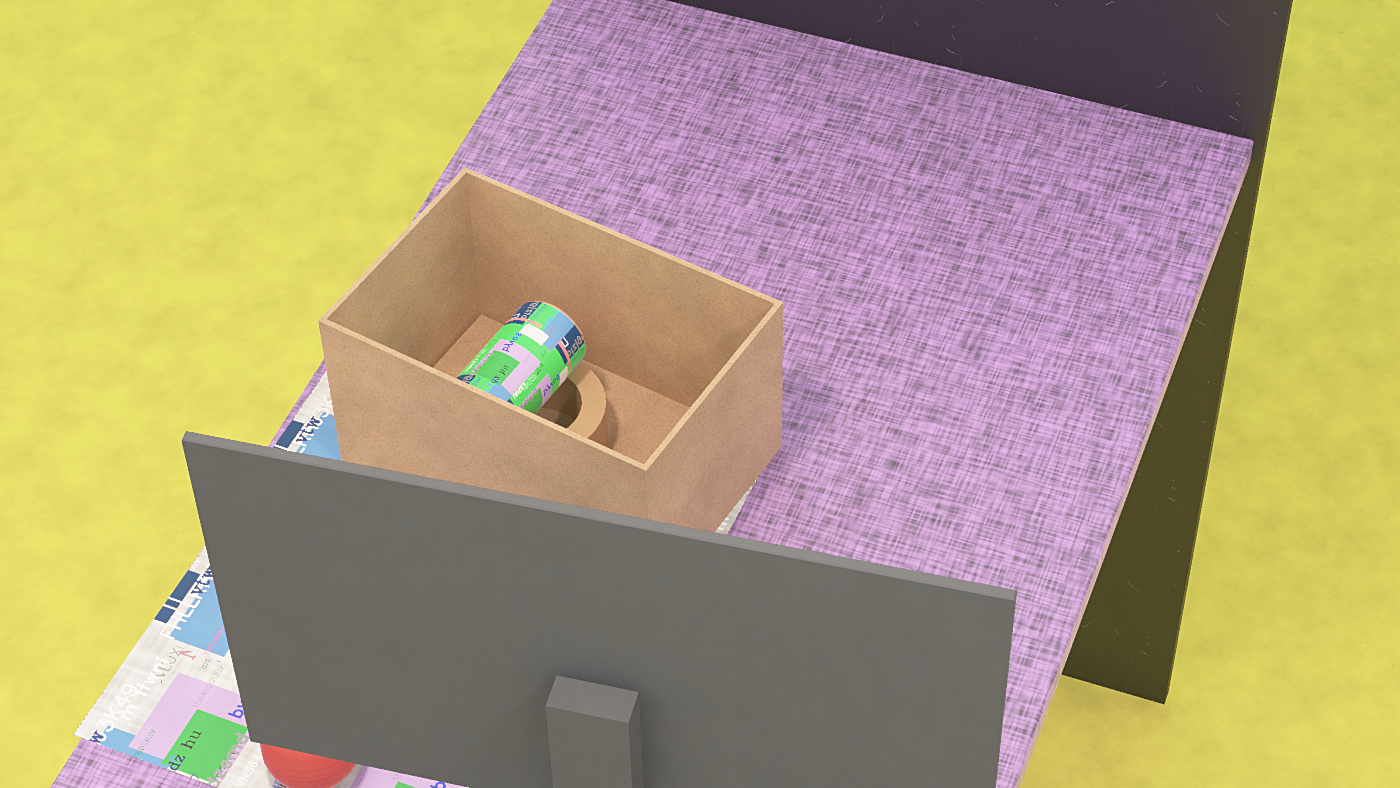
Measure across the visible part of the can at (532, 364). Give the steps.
Real span ≈ 6.4 cm
Edge pixels: (497, 333), (557, 387)
Span in pixels = √((557 − 497)² + (387 − 333)²) = 81 px
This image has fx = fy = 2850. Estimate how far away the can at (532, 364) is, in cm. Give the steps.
Depth = focal length × real span ÷ span in pixels = 2850 × 6.4 ÷ 81 = 225.2 cm
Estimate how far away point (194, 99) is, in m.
3.92
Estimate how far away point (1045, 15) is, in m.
2.56
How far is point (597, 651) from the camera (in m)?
1.81
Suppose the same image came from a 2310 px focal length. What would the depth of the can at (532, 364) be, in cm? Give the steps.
Depth = focal length × real span ÷ span in pixels = 2310 × 6.4 ÷ 81 = 182.5 cm
